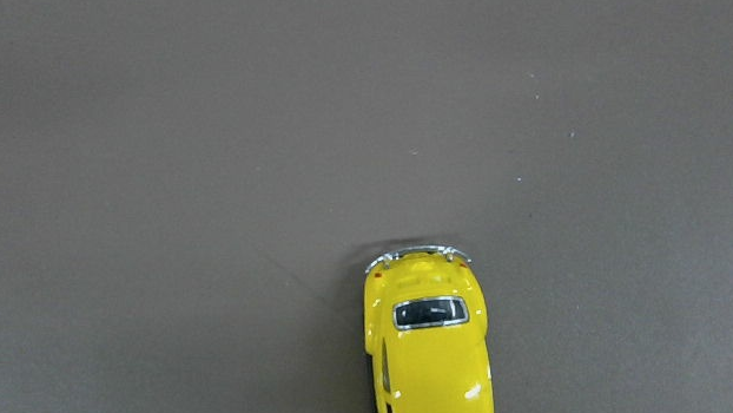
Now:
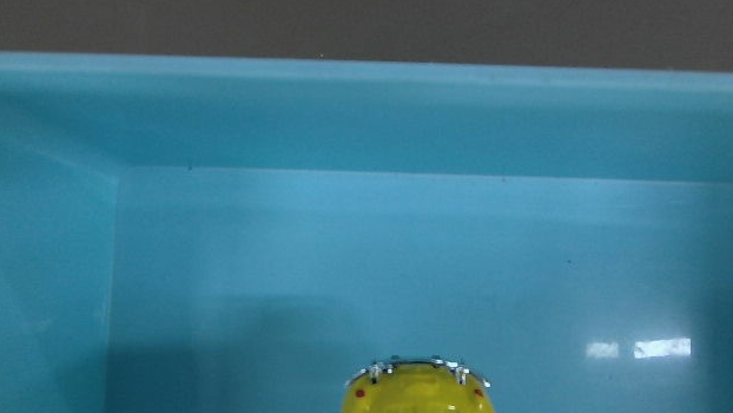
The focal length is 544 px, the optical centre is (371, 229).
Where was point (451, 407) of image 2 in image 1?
moved
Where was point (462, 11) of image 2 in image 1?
out of view
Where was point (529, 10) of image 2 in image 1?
out of view
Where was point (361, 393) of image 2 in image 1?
moved
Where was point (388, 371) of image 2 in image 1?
moved
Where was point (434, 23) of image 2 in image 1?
out of view
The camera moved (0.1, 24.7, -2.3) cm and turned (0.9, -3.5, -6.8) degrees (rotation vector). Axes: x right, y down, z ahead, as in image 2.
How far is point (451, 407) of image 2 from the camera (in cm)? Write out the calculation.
In image 1: it moved, so can't triangulate
Depth by eye ≈ 14.0 cm
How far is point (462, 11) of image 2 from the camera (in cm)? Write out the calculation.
In image 1: out of view, so can't triangulate
Depth by eye ≈ 24.1 cm
